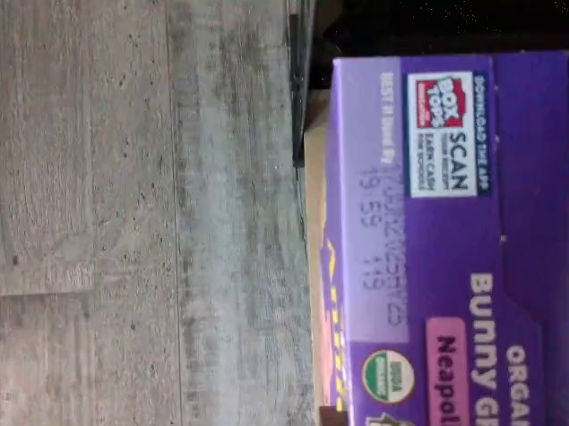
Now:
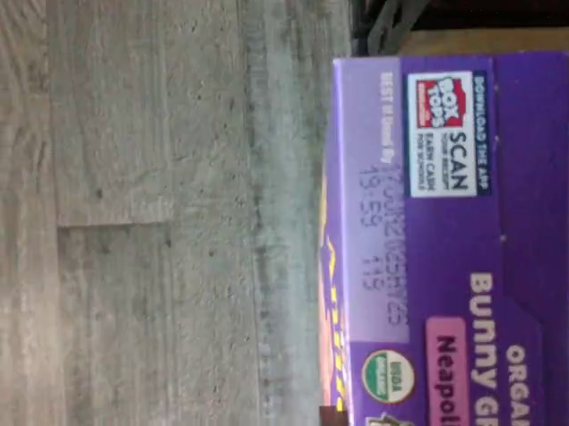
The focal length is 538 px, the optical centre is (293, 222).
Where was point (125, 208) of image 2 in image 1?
[41, 276]
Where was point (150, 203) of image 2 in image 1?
[69, 270]
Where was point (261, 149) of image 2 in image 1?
[191, 209]
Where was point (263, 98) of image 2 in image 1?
[195, 156]
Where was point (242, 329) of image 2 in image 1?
[166, 412]
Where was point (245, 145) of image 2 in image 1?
[173, 206]
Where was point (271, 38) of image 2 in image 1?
[204, 91]
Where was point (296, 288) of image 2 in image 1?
[227, 365]
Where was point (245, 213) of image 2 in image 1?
[173, 281]
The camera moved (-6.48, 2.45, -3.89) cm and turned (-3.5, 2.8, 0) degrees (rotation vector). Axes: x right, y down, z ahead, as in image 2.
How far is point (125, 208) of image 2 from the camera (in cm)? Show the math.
In image 1: (41, 276)
Lens distortion: small
Corrected for the turn = (41, 276) rotated by (3.5, -2.8, 0) degrees = (9, 244)
Parallax in x = 9 - 125 = -116 px
Pixels from centre = 9 - 293 = -284 px
Depth = (focal length × move right - pixels from centre × move ahead) / parallax = (538 × (-6.48) - (-284) × (-3.89)) / (-116) = (-3486.24 - 1104.76) / (-116) = -4591 / (-116) = 39.6 cm
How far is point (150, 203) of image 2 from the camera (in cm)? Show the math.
In image 1: (69, 270)
Lens distortion: small
Corrected for the turn = (69, 270) rotated by (3.5, -2.8, 0) degrees = (38, 238)
Parallax in x = 38 - 150 = -112 px
Pixels from centre = 38 - 293 = -255 px
Depth = (focal length × move right - pixels from centre × move ahead) / parallax = (538 × (-6.48) - (-255) × (-3.89)) / (-112) = (-3486.24 - 991.95) / (-112) = -4478.19 / (-112) = 40.0 cm
